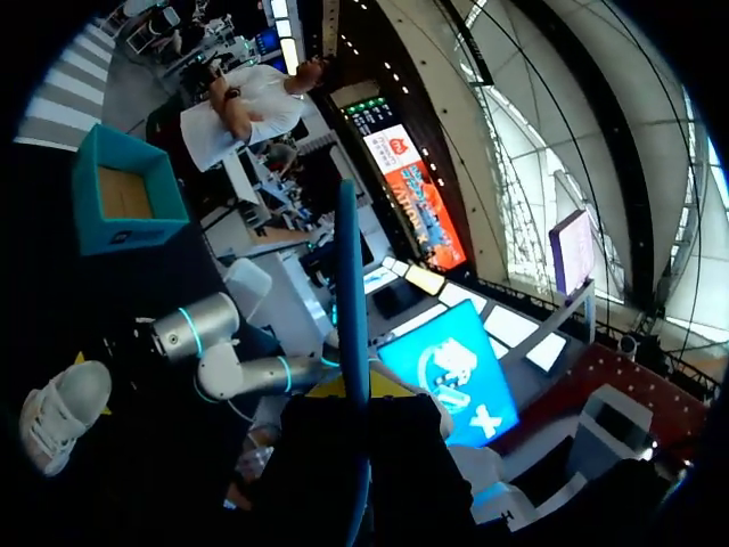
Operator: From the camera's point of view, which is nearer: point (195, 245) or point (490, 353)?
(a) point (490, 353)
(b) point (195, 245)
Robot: b
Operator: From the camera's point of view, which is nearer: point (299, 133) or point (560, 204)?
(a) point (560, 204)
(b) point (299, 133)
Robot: a
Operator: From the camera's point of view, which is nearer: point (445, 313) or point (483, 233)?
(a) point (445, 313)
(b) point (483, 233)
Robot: a
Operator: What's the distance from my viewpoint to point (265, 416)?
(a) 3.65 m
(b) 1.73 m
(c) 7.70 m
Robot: b
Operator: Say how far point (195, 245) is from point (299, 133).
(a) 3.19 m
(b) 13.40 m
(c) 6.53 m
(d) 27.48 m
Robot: c
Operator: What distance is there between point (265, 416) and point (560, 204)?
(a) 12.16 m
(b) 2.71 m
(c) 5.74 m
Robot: c
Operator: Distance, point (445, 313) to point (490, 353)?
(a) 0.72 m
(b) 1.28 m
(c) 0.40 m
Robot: c
